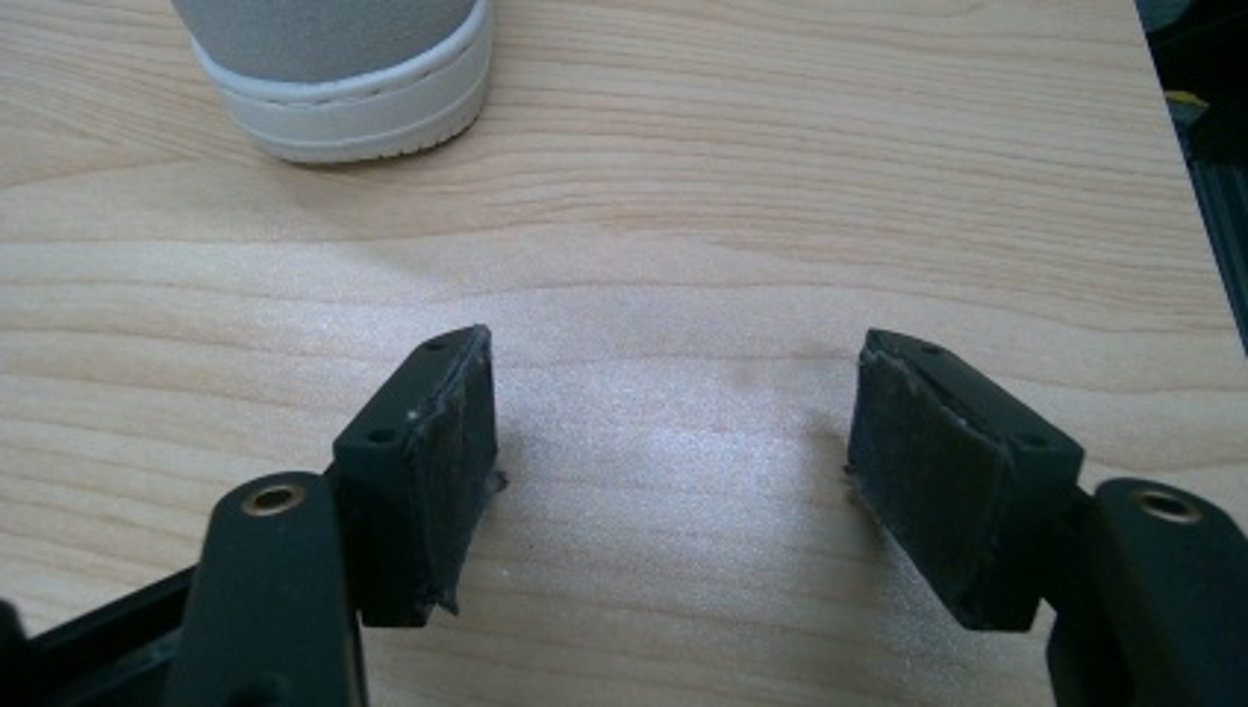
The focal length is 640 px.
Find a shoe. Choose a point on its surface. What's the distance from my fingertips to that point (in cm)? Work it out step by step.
Where the fingertips would meet: at (673, 390), depth ~ 11.2 cm
Shoe: at (348, 78), depth ~ 11.8 cm
Forward = object depth - fingertip depth = 11.8 - 11.2 = 0.6 cm
Right of the fingertips ~ -6.0 cm
Down from the fingertips ~ -5.8 cm
Distance = sqrt(forward**2 + right**2 + down**2) = sqrt(0.6**2 + (-6.0)**2 + (-5.8)**2) = 8.4 cm
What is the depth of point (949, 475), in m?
0.07
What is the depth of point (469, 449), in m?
0.08
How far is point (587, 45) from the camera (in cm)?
15.9
